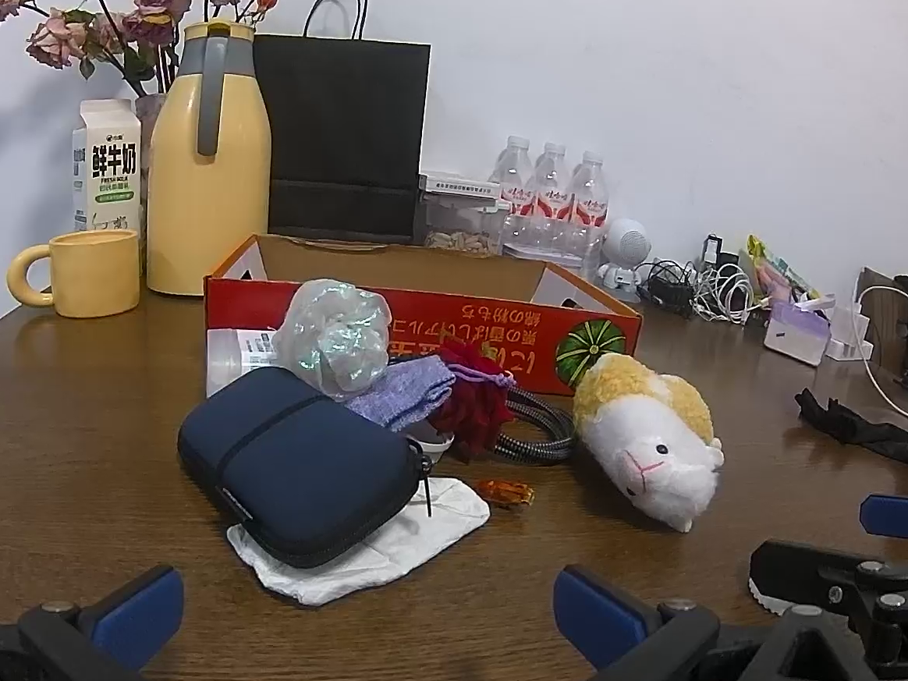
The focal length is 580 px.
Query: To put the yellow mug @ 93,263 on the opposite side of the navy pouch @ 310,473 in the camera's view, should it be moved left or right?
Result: right
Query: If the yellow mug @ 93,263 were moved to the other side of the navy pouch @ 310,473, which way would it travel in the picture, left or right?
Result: right
